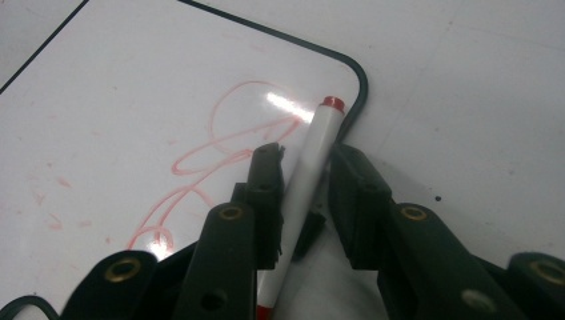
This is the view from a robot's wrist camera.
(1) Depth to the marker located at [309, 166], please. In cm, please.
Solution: 9.4 cm
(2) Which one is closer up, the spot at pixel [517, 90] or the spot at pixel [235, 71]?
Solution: the spot at pixel [517, 90]
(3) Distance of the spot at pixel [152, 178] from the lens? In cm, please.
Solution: 13.2 cm
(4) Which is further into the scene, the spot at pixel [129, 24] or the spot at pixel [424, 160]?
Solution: the spot at pixel [129, 24]
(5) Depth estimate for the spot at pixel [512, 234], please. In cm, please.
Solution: 9.5 cm
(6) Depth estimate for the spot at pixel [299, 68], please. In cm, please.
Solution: 13.5 cm
